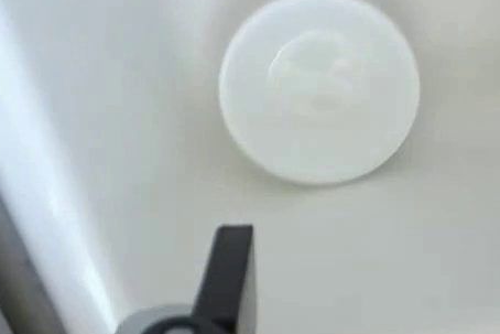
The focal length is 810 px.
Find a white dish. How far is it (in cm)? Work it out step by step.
Location: (319, 87)
Edges: (218, 87), (420, 87)
Size in pixels = 420 - 218 = 202 px
Physical size ≈ 13.9 cm
Distance = focal length × physical size / size in pixels = 810 × 13.9 / 202 = 55.7 cm
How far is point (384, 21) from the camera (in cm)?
53.3
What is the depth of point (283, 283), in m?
0.62
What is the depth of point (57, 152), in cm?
41.8
